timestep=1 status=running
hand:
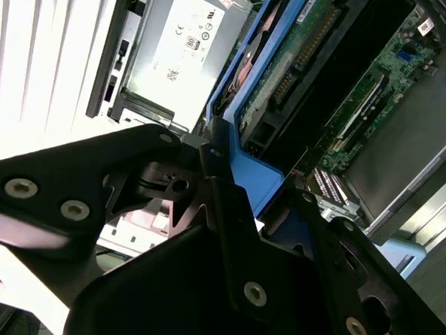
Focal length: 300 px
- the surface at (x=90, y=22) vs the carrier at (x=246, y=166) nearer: The carrier at (x=246, y=166).
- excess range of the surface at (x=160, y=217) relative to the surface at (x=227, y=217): 0.455 meters.
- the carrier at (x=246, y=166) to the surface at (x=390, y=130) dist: 0.369 meters.
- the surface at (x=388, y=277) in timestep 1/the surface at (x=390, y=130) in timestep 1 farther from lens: The surface at (x=390, y=130) in timestep 1.
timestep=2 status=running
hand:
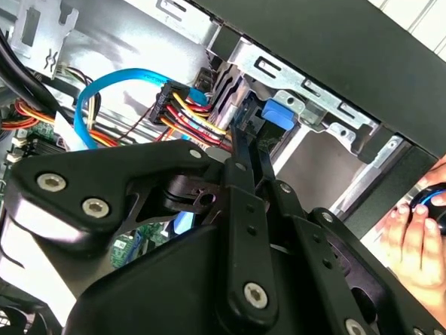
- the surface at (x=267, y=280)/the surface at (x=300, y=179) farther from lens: The surface at (x=300, y=179).
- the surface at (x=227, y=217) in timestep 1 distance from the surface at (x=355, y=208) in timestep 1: 0.352 meters.
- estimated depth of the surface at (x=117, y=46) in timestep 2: 0.278 meters.
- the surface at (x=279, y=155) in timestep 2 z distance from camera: 0.171 meters.
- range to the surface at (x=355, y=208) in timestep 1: 0.387 meters.
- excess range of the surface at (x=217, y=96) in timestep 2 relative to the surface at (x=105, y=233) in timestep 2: 0.153 meters.
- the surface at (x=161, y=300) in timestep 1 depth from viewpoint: 0.062 meters.
